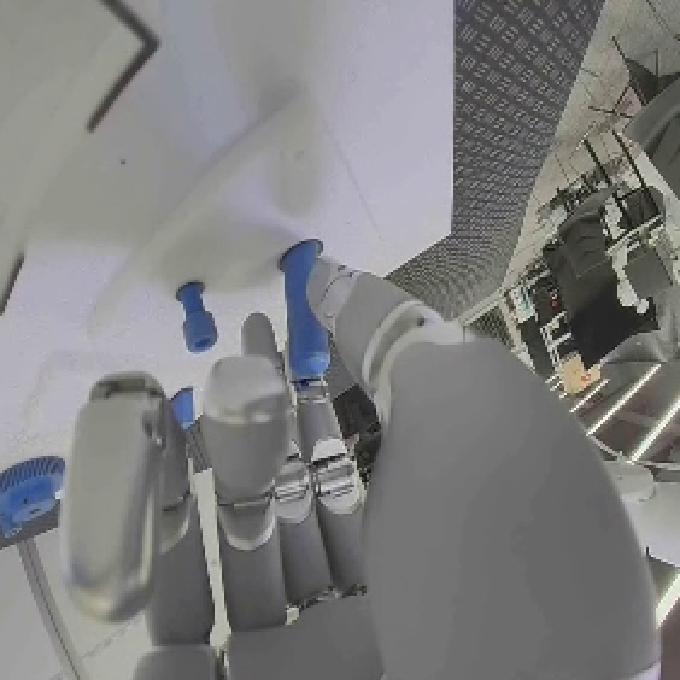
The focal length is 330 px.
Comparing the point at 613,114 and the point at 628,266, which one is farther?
the point at 628,266

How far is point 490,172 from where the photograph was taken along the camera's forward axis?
179 millimetres

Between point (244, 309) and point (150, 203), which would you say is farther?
point (244, 309)

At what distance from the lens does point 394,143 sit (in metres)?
0.125

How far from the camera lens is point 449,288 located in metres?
0.378

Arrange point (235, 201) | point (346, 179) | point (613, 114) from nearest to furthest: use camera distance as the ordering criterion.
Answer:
1. point (235, 201)
2. point (346, 179)
3. point (613, 114)

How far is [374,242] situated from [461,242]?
0.119 m

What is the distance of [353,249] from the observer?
18.0 cm

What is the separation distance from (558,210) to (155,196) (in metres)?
2.285

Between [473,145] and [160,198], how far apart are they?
0.472 feet

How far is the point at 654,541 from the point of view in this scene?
0.244 m

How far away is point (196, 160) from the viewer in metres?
0.087

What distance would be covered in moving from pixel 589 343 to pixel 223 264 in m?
2.836

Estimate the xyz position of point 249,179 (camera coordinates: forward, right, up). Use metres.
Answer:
(0.104, -0.031, 0.043)

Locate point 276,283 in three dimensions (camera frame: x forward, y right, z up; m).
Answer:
(0.166, -0.033, 0.024)

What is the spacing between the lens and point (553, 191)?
1.757 m

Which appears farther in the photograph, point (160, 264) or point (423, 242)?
point (423, 242)

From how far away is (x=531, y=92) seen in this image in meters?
0.122

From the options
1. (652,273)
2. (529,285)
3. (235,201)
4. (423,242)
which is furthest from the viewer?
(529,285)

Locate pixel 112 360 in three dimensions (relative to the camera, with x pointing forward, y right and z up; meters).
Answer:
(0.136, -0.109, -0.004)

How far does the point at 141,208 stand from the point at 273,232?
56 mm

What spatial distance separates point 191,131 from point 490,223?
246mm

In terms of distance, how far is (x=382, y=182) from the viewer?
0.143m
